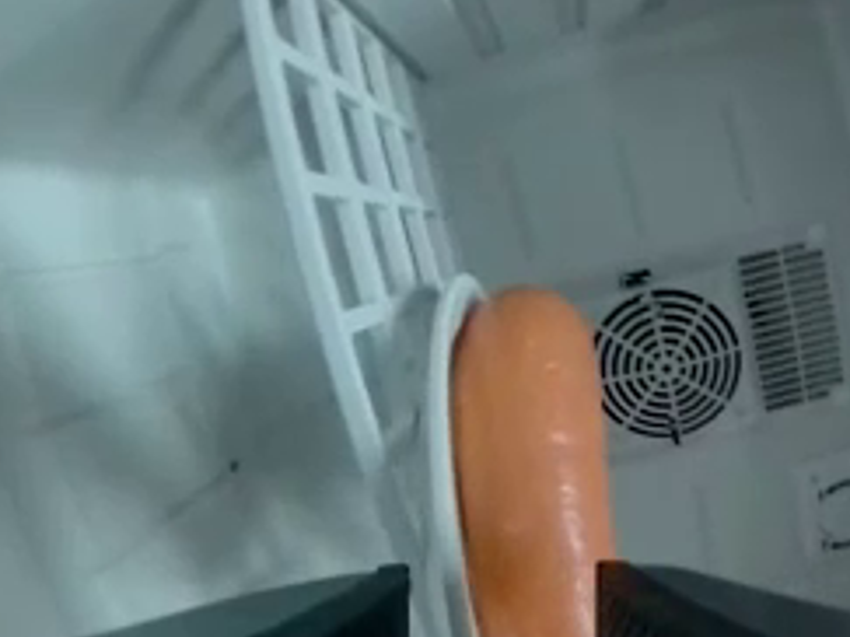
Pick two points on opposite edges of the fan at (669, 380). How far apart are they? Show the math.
Actual size ≈ 8.5 cm
Edge pixels: (669, 288), (669, 442)
Apparent size = 442 - 288 = 154 px
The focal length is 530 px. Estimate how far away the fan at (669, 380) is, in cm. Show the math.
Depth = focal length × actual size / apparent size = 530 × 8.5 / 154 = 29.3 cm
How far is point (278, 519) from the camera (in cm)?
30.0
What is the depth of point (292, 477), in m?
0.311
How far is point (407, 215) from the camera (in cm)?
19.3
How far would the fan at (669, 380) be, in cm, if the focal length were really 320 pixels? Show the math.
Depth = focal length × actual size / apparent size = 320 × 8.5 / 154 = 17.7 cm
